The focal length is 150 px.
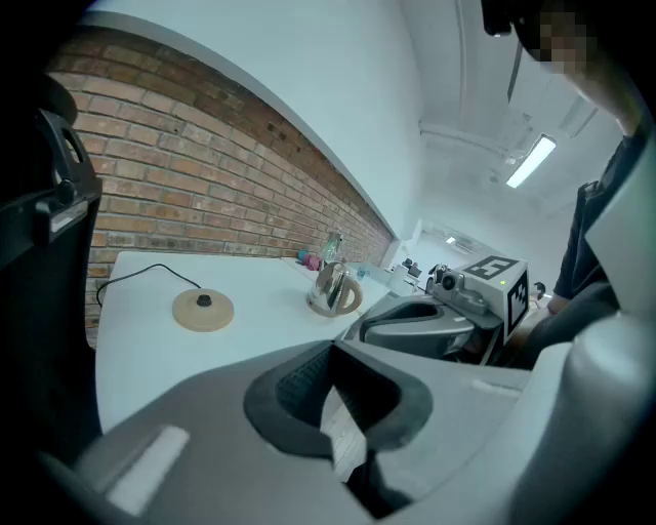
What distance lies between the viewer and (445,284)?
0.16 meters

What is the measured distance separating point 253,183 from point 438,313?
77.9 centimetres

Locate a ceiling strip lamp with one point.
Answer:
(530, 162)

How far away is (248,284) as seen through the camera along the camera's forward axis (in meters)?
0.53

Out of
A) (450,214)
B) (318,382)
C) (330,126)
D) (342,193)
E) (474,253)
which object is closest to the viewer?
(318,382)

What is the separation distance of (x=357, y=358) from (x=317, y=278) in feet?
1.70

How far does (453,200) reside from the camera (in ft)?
7.52

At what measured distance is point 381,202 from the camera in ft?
4.98

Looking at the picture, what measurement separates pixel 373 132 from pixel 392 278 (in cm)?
136.5

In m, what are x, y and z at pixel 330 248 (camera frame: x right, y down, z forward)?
(-0.006, -0.093, 1.063)

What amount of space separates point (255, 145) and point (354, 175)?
65.2cm

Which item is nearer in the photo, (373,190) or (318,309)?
(318,309)

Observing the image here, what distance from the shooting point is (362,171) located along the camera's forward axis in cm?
101.5

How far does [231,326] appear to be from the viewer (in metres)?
0.33

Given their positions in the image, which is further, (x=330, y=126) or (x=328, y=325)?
(x=330, y=126)

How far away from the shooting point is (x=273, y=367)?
0.07m

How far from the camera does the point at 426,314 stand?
0.15 metres

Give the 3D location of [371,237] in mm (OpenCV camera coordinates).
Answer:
(557, -344, 2101)
